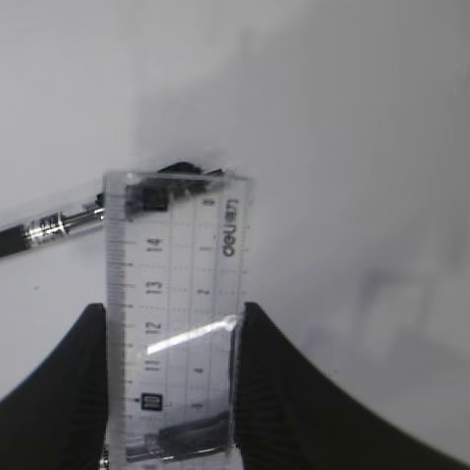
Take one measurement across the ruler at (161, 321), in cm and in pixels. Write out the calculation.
Physical size ≈ 3.0 cm
Endpoints: (108, 321), (240, 321)
Size in the image = 240 − 108 = 132 px
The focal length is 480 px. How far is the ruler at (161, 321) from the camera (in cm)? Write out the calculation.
Distance = focal length × physical size ÷ size in the image = 480 × 3.0 ÷ 132 = 10.9 cm
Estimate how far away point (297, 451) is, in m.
0.065
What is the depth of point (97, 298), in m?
0.225
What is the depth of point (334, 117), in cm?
21.1
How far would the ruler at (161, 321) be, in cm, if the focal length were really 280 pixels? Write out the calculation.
Distance = focal length × physical size ÷ size in the image = 280 × 3.0 ÷ 132 = 6.4 cm
